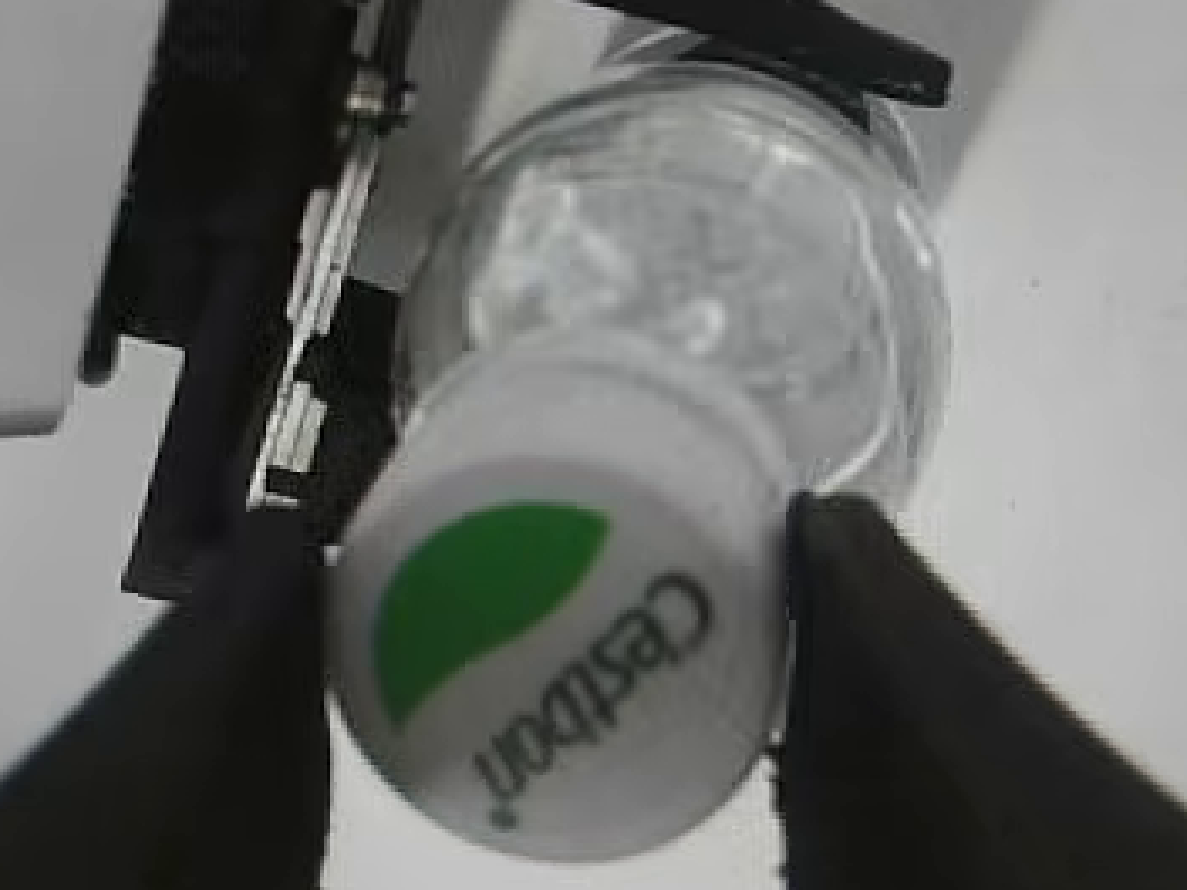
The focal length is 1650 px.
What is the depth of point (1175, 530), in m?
0.273
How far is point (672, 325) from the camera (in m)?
0.152
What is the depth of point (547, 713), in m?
0.108
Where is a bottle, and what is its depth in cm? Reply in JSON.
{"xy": [618, 510], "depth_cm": 10.6}
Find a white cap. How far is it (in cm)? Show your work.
Pixel: (558, 618)
Edges: (331, 592), (780, 600)
Apparent size = sqrt((780 - 331)^2 + (600 - 592)^2) = 449 px
Real size ≈ 3.0 cm
Distance = focal length * real size / apparent size = 1650 * 3.0 / 449 = 11.0 cm
